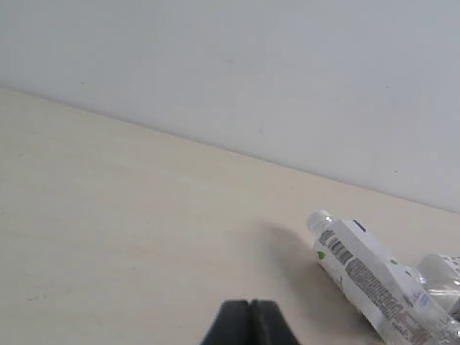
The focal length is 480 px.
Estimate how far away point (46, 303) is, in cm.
35.4
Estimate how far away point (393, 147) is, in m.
0.75
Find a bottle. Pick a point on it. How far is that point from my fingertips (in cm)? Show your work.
Where the fingertips would meet: pixel (255, 335), depth: about 12.0 cm
Bottle: pixel (421, 335), depth: about 40.9 cm
Ahead = object depth - fingertip depth = 40.9 - 12.0 = 28.9 cm
Right of the fingertips: about 14.5 cm
Down from the fingertips: about 7.7 cm
Total distance = sqrt(ahead^2 + right^2 + down^2) = sqrt(28.9^2 + 14.5^2 + 7.7^2) = 33.2 cm
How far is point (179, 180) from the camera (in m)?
0.58
